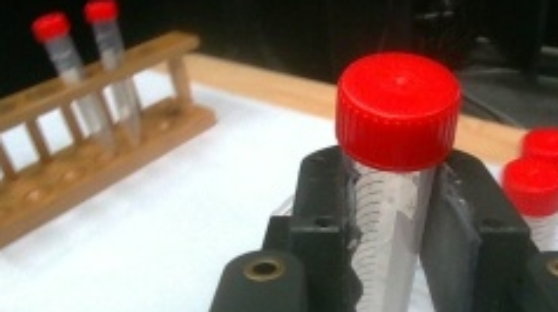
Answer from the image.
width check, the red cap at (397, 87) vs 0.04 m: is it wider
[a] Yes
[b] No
b
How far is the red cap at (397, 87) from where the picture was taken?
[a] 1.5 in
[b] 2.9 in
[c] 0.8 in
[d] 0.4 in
b
